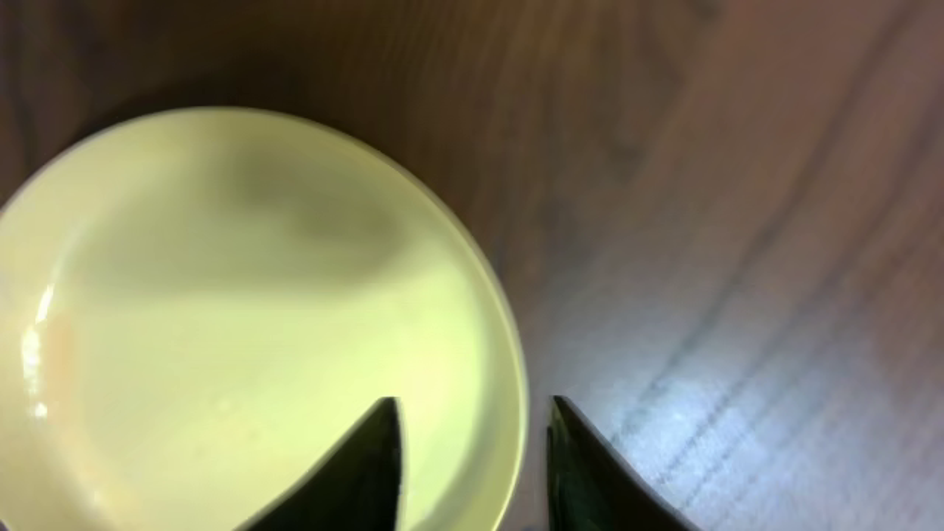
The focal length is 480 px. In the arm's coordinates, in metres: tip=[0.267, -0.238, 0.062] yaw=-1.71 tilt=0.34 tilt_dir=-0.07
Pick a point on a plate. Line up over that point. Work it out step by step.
Plate: at (252, 325)
Going straight down, the gripper lands at: (473, 348)
Gap right in the image ≈ -0.077 m
Gap up in the image ≈ 0.007 m
Image right, in the arm's axes = (cos(yaw), sin(yaw)) = (cos(-1.71), sin(-1.71)) = (-0.139, -0.990)
Image up, in the arm's axes = (-sin(yaw), cos(yaw)) = (0.990, -0.139)
Move = gap right · image right + gap up · image up = -0.077 · (-0.139, -0.990) + 0.007 · (0.990, -0.139) = (0.018, 0.075) m
Target = tip + move = (0.267, -0.238) + (0.018, 0.075) = (0.285, -0.163) m
Distance to move = √(0.018² + 0.075²) = 0.077 m
Already lined up (within 0.02 m)? 0.077 ≥ 0.02, so no
